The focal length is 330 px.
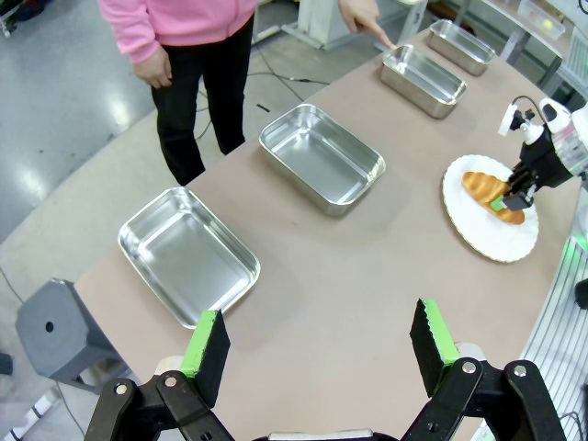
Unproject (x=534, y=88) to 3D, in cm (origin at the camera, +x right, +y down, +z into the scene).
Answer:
(72.2, -41.1, 75.5)

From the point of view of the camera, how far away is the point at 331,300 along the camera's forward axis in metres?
0.46

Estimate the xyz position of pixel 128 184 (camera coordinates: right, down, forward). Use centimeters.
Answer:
(-84.2, -20.9, 154.4)

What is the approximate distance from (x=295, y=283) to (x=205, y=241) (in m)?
0.14

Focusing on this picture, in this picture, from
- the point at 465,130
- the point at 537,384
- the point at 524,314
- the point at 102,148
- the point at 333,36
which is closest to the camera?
the point at 537,384

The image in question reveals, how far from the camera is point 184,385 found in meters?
0.09

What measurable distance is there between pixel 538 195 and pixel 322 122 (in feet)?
1.61

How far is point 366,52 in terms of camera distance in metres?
2.10

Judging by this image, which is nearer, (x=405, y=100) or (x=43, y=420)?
(x=405, y=100)

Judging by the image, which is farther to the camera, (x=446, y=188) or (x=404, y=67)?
(x=404, y=67)

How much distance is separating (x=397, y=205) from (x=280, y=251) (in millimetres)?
210

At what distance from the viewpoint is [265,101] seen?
5.909 ft

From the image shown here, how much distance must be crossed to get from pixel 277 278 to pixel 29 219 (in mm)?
1713

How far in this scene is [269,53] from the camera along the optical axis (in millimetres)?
2002

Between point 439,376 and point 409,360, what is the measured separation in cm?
37.1

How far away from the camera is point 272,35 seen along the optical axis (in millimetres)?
2100

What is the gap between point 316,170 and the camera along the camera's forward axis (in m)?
0.54

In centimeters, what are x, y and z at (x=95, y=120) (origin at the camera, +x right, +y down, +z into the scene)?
(-119.3, -62.8, 168.7)

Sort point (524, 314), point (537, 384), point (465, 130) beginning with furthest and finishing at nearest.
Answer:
point (465, 130) → point (524, 314) → point (537, 384)

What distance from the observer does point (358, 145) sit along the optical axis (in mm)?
522

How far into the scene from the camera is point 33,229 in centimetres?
139.7

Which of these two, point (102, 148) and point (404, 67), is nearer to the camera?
point (404, 67)

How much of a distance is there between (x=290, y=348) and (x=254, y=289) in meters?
0.10
